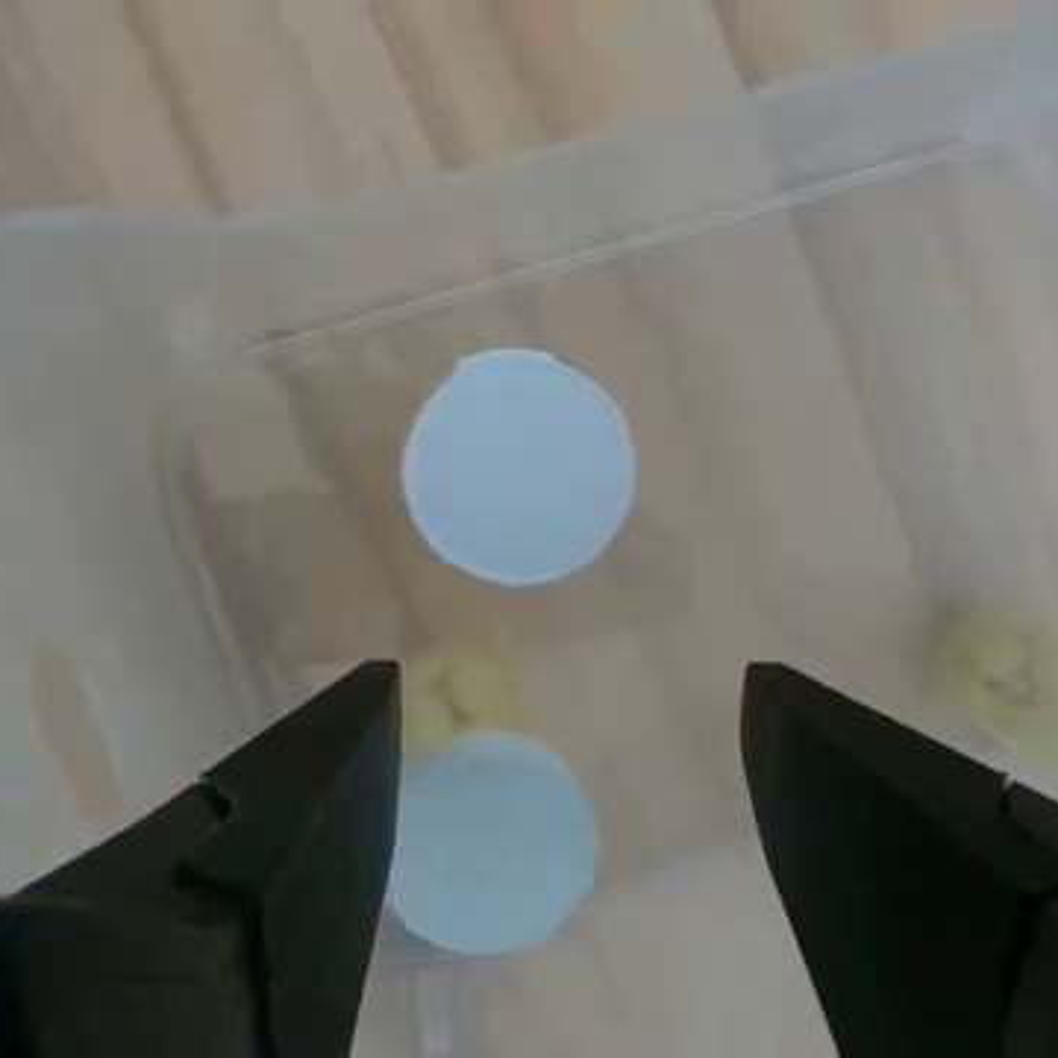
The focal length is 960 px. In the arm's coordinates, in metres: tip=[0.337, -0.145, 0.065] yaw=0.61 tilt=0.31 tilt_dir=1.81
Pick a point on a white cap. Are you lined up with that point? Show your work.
White cap: pixel (521, 451)
Where the gripper would land: (512, 611)
Gap right in the picture ≈ -0.009 m
Gap up in the picture ≈ 0.028 m
Picture right, in the arm's axes = (cos(yaw), sin(yaw)) = (cos(0.61), sin(0.61)) = (0.820, 0.573)
Picture up, in the arm's axes = (-sin(yaw), cos(yaw)) = (-0.573, 0.820)
Move = gap right × picture right + gap up × picture up = -0.009 × (0.820, 0.573) + 0.028 × (-0.573, 0.820) = (-0.023, 0.018) m
New position = tip + move = (0.337, -0.145) + (-0.023, 0.018) = (0.314, -0.127) m
Distance to move = √((-0.023)² + 0.018²) = 0.029 m
Lined up (within 0.02 m)? 0.029 ≥ 0.02, so no
